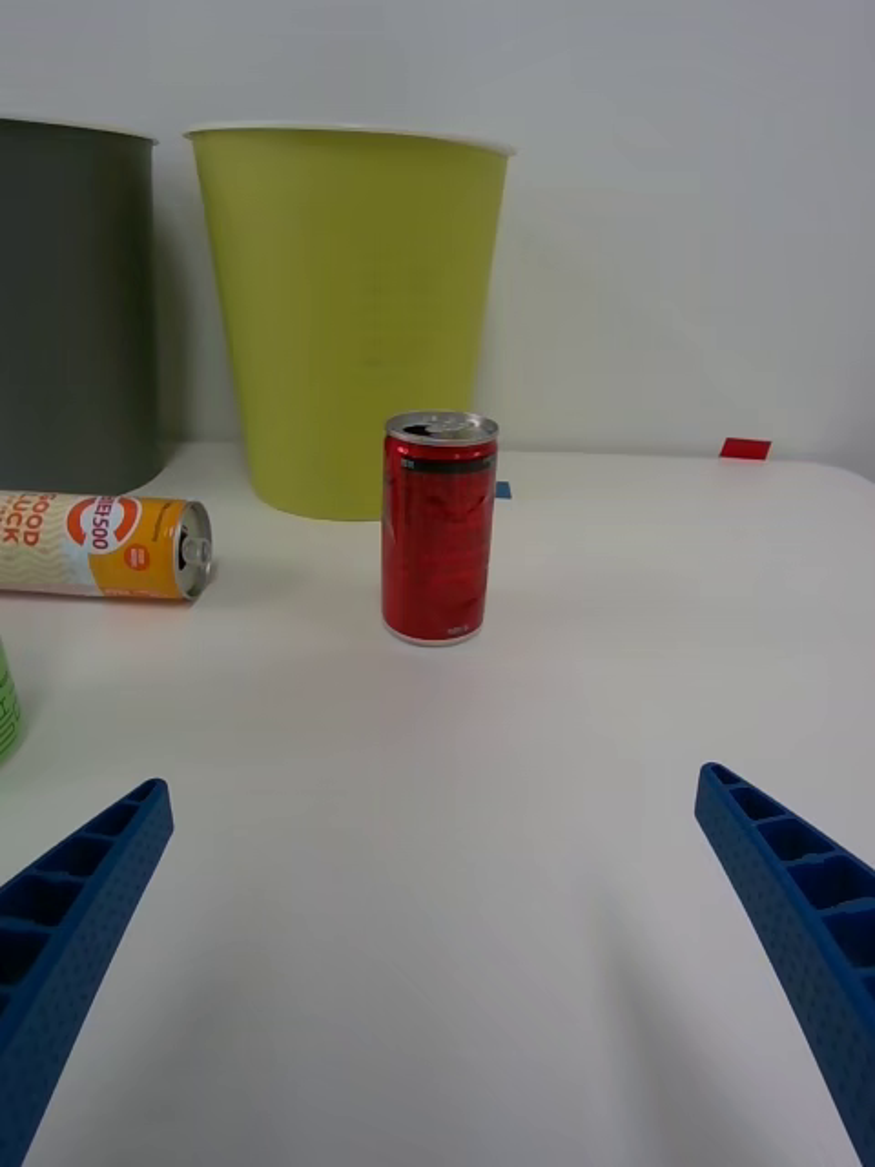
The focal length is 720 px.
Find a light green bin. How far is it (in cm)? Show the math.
Pixel: (349, 314)
Endpoints: (324, 520), (349, 129)
Span in the image = √((349 - 324)² + (520 - 129)²) = 392 px
Physical span ≈ 23.2 cm
Distance = focal length · physical span / span in the image = 720 · 23.2 / 392 = 42.6 cm
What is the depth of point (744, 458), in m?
0.665
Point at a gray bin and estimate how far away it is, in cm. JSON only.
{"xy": [72, 307], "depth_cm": 44.5}
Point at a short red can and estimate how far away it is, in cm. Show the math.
Pixel: (440, 529)
Endpoints: (432, 644), (442, 411)
Span in the image = √((442 - 432)² + (644 - 411)²) = 233 px
Physical span ≈ 11.3 cm
Distance = focal length · physical span / span in the image = 720 · 11.3 / 233 = 34.9 cm
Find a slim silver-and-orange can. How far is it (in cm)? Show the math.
Pixel: (99, 544)
Endpoints: (103, 597), (108, 497)
Span in the image = √((108 - 103)² + (597 - 497)²) = 100 px
Physical span ≈ 5.2 cm
Distance = focal length · physical span / span in the image = 720 · 5.2 / 100 = 37.4 cm
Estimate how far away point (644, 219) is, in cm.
56.4
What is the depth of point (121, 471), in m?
0.516
